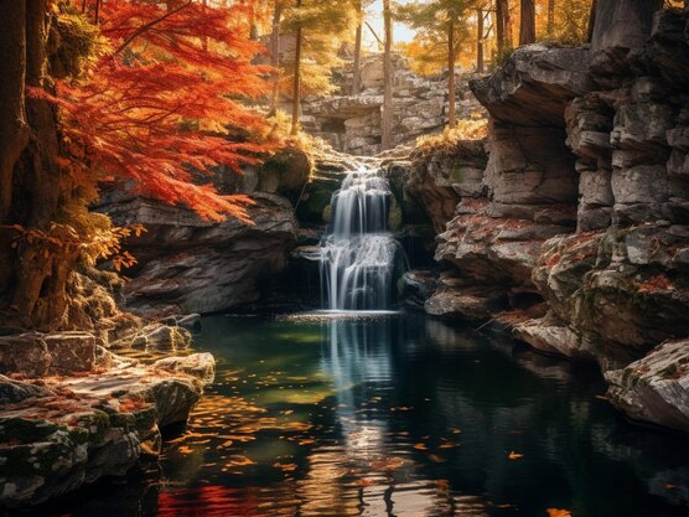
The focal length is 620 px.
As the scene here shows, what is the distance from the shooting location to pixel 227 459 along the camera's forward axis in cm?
877

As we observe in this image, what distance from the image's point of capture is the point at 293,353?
18100 mm

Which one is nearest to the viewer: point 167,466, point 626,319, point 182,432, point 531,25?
point 167,466

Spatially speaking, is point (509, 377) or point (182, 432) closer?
point (182, 432)

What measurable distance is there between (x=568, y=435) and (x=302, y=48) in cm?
2712

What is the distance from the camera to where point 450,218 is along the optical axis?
28.7 m

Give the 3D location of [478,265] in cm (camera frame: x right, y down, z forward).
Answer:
(520, 29, 2401)

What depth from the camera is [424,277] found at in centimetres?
2966

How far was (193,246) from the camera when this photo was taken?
27949 millimetres

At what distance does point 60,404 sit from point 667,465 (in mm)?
8144

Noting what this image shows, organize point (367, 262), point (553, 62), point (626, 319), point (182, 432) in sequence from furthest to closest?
point (367, 262)
point (553, 62)
point (626, 319)
point (182, 432)

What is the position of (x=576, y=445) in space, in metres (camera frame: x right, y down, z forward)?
(3.63, 2.92, 9.69)

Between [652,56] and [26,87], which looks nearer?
[26,87]

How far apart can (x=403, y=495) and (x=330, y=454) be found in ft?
6.18

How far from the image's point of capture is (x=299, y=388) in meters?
13.6

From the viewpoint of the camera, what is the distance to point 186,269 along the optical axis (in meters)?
27.6

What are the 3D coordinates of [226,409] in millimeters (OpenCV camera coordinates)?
(-2204, 2815, 11571)

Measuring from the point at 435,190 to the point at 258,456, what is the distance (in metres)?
21.0

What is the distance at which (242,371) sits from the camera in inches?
605

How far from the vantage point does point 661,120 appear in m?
14.6

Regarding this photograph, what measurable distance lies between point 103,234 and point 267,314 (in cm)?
1842

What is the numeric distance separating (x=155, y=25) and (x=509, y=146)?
1455 cm

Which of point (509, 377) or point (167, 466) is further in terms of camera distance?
point (509, 377)
